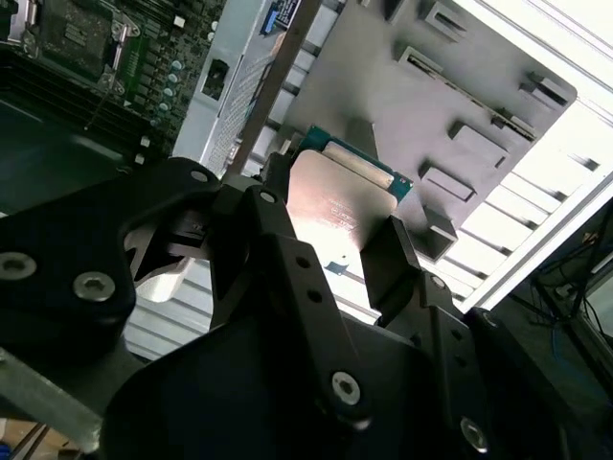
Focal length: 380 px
Question: Tell me the distance from the camera to the spot at x=65, y=231. [cm]
Answer: 7.0 cm.

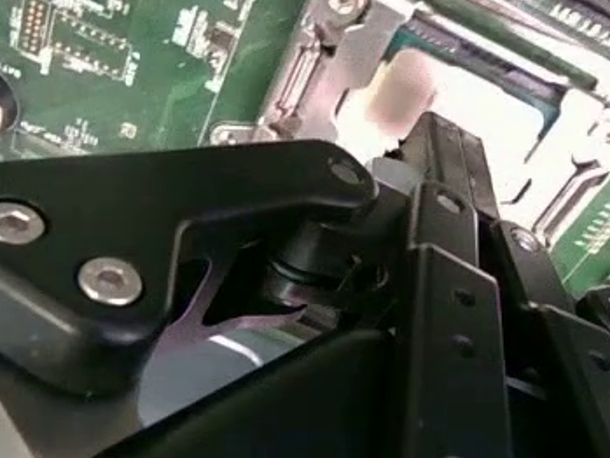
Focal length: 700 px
Question: Tell me the distance from the camera to the spot at x=49, y=191. [cm]
Answer: 8.2 cm.

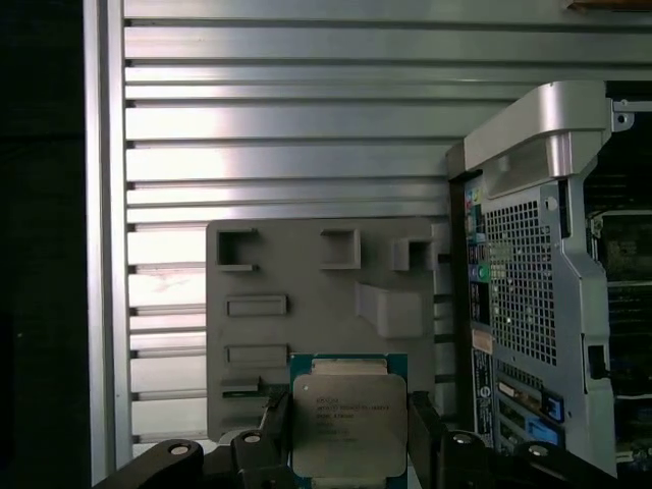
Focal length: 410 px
Question: Tell me the distance from the camera to the spot at x=486, y=99. [cm]
Answer: 41.3 cm.

